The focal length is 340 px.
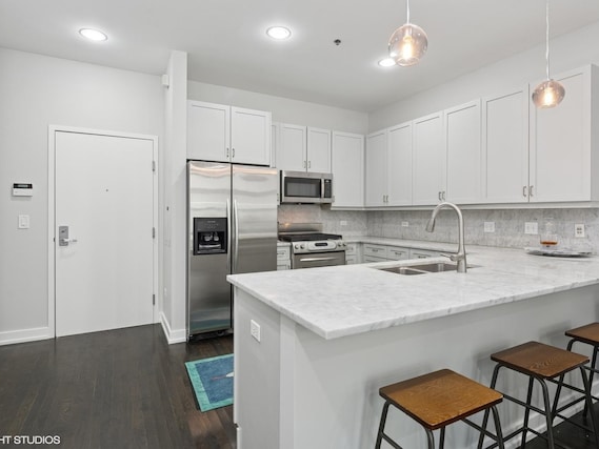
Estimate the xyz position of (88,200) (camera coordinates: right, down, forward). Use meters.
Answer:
(-2.20, -0.25, 3.66)

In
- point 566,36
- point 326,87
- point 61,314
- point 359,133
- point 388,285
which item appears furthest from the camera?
point 359,133

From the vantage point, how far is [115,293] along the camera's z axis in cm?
378

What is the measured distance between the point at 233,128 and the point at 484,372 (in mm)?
3192

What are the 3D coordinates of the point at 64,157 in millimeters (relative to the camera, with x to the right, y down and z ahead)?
(-2369, -681, 3551)

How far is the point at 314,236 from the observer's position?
443 centimetres

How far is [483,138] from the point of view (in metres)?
3.30

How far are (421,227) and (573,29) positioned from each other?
2.50m

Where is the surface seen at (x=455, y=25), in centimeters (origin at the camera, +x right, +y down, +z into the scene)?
(130, -165, 281)

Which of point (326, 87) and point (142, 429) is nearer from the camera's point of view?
point (142, 429)

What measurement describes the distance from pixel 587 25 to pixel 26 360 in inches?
215

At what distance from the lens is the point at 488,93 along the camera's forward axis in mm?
3568

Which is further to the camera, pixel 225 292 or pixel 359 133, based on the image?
pixel 359 133

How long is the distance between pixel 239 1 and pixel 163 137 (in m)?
1.88

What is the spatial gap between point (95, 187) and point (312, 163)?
99.4 inches

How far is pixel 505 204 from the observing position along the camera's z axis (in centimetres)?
313

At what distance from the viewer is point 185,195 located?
3434mm

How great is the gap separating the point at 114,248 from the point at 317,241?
2.25 m

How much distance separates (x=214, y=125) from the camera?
12.0ft

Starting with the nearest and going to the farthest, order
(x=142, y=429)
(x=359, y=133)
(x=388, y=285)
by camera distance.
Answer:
1. (x=388, y=285)
2. (x=142, y=429)
3. (x=359, y=133)

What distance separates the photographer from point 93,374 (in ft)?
8.77

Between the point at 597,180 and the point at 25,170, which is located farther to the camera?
the point at 25,170

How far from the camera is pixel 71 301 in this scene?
360cm
